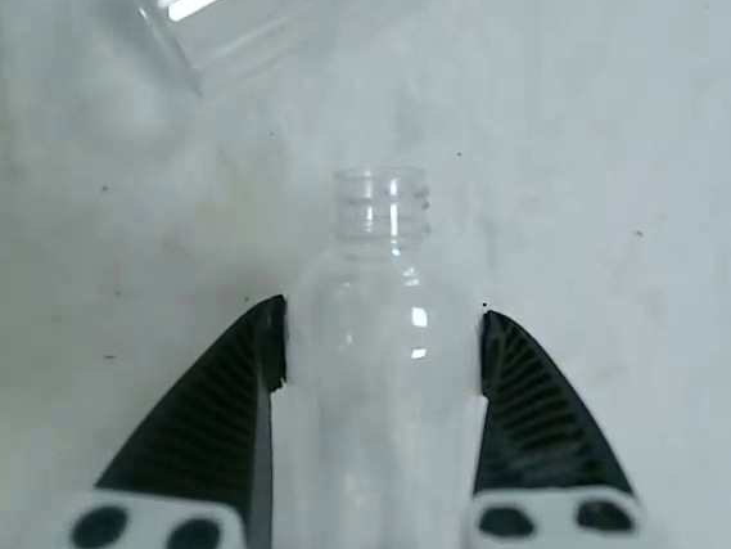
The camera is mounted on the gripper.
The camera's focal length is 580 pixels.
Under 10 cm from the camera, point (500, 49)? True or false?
False
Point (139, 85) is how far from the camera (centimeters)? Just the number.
16.3
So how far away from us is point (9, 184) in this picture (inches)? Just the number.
6.2
